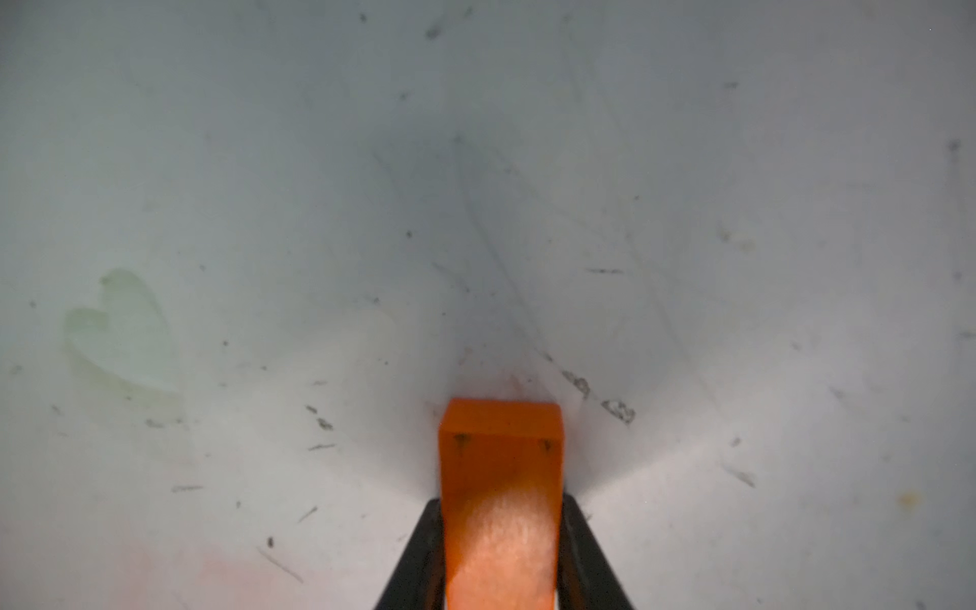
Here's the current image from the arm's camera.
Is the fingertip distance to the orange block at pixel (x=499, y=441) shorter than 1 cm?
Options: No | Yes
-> No
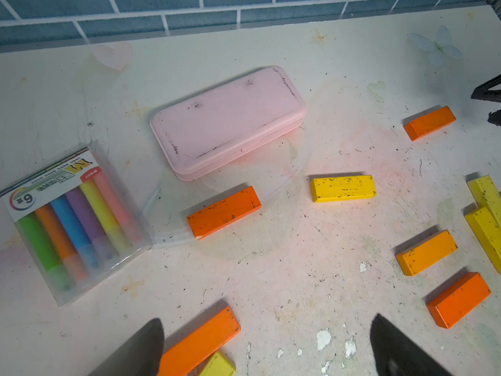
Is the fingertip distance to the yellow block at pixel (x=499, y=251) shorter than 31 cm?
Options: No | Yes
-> No
